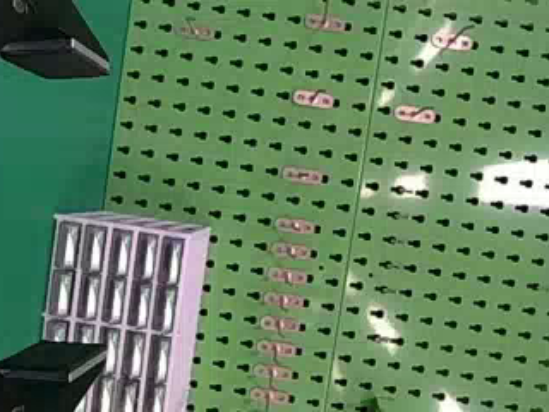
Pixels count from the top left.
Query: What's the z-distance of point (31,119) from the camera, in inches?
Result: 20.4 in
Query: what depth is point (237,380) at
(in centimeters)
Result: 75.0 cm
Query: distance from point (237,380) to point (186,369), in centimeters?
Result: 11.2 cm
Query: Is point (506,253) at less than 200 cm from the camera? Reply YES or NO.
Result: YES
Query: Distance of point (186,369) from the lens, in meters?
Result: 0.705 m
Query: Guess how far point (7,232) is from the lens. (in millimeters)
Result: 507 mm
